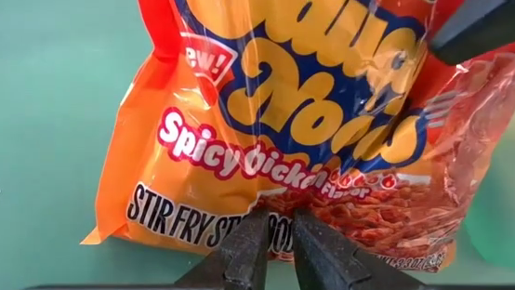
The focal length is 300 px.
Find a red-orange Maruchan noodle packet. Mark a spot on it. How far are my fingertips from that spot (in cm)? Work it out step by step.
Where the fingertips would meet: pixel (278, 222), depth ≈ 11.0 cm
Red-orange Maruchan noodle packet: pixel (278, 119), depth ≈ 8.5 cm
Ahead = object depth − fingertip depth = 8.5 − 11.0 = -2.5 cm
Right of the fingertips ≈ -0.2 cm
Down from the fingertips ≈ -3.3 cm
Straight-line distance = √(ahead² + right² + down²) = √((-2.5)² + (-0.2)² + (-3.3)²) = 4.1 cm
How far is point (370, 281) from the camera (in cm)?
5.9
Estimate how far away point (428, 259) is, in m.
0.11
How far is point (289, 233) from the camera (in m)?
0.10
